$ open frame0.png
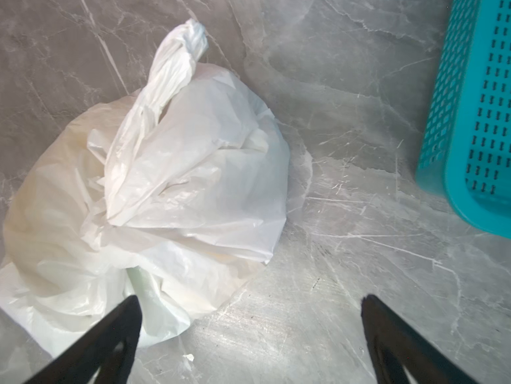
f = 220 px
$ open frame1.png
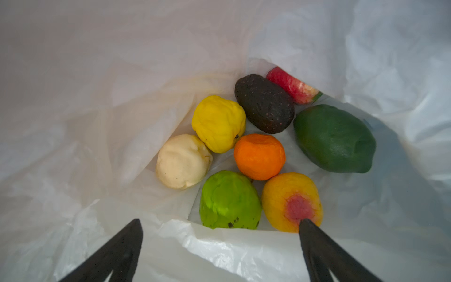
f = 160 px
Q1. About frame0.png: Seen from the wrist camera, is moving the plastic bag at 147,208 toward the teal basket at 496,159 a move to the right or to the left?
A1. right

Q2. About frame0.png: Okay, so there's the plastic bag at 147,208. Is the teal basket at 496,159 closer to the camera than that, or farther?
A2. farther

